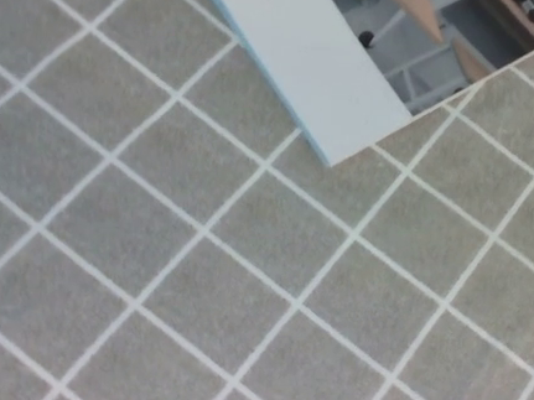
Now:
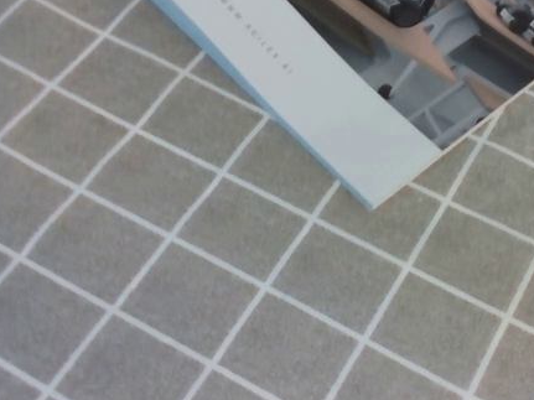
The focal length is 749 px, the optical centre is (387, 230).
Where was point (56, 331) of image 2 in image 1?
out of view
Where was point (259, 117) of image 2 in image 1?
[227, 39]
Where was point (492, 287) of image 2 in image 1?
[436, 271]
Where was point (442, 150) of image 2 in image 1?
[413, 116]
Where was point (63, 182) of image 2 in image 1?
[3, 74]
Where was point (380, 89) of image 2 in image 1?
[362, 36]
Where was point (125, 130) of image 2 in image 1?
[79, 27]
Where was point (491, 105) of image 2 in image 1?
[472, 77]
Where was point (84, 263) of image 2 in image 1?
[13, 170]
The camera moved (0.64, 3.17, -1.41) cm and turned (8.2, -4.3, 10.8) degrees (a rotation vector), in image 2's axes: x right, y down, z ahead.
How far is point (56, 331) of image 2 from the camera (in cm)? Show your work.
Same point in image 1: out of view, so can't triangulate
Depth ~ 30.6 cm
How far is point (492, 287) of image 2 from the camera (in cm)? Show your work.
Same point in image 1: (436, 271)
Lens distortion: small
Without the rotation = (436, 271) rotated by (-8.2, 4.3, -10.8) degrees = (511, 365)
Shift in y = 365 - 287 = 78 px
Pixels from centre = 365 - 230 = 135 px
Depth = (focal length * move down - pixels from centre * move ahead) / shift = (749 * 3.17 - 135 * (-1.41)) / 78 = (2374.33 - (-190.35)) / 78 = 2564.68 / 78 = 32.9 cm
